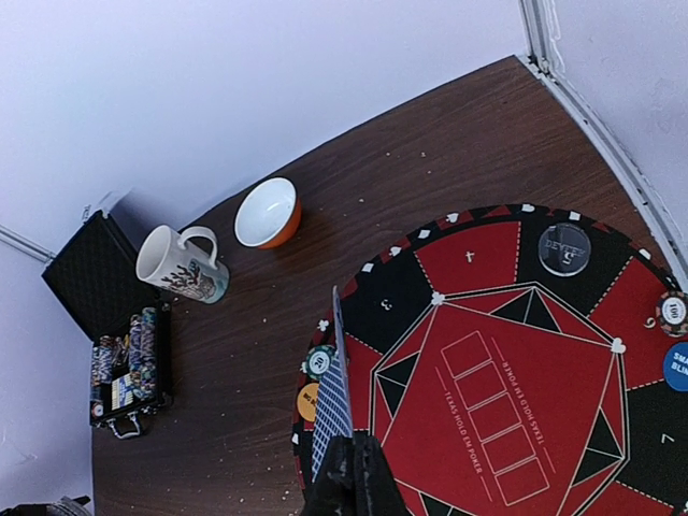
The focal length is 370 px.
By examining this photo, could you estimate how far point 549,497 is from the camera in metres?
0.259

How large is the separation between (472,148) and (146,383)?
645mm

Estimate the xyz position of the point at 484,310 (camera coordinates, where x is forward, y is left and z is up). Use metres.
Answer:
(0.375, -0.146, -0.060)

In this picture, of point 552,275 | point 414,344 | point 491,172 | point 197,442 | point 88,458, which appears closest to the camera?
point 552,275

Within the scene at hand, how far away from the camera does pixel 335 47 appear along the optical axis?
0.489 metres

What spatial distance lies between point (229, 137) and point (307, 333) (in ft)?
1.211

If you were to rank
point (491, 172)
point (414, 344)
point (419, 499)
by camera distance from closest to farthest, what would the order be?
point (419, 499) → point (414, 344) → point (491, 172)

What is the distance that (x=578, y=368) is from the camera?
0.300 m

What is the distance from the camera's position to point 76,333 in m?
0.772

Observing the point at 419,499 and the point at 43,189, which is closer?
the point at 419,499

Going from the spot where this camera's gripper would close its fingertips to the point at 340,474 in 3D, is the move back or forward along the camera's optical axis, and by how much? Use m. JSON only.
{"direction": "back", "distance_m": 0.021}

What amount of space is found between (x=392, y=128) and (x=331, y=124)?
0.113m

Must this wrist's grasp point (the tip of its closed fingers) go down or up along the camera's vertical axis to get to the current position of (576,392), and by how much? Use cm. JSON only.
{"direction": "down", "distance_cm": 8.0}

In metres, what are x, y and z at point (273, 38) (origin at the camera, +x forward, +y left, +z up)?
(0.460, 0.110, 0.315)

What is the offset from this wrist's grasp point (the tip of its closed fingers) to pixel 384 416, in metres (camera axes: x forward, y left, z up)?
(0.285, -0.037, -0.124)

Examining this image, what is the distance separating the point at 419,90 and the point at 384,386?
1.533ft

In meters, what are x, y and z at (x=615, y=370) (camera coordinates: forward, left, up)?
(0.279, -0.260, -0.113)

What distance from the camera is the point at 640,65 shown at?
0.894 ft

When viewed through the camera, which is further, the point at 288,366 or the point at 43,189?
the point at 43,189

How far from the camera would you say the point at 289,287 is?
0.525m

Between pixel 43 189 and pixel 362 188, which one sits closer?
pixel 362 188

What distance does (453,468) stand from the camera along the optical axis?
1.045ft

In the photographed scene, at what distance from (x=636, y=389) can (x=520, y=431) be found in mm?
125

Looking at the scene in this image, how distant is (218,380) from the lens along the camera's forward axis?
51.9 centimetres

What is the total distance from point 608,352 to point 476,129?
345 mm

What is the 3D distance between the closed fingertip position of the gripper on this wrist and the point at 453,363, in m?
0.303

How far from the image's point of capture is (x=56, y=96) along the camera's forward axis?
434 millimetres
